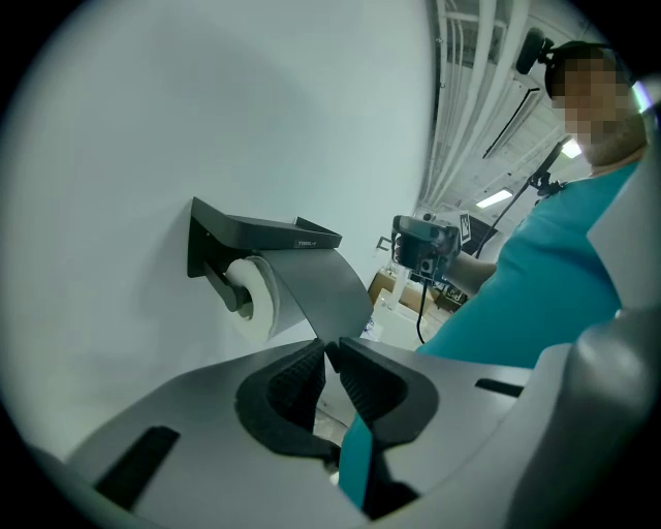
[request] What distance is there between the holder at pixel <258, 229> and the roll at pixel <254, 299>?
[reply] 3.1 in
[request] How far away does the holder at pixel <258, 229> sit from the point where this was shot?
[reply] 4.3 in
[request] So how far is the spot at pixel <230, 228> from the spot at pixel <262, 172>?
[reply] 5.3 in
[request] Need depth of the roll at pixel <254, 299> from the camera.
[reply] 5.9 in
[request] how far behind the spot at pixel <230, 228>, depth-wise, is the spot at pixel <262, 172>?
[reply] 3.4 in
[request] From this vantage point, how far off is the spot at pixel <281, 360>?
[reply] 2.8 in
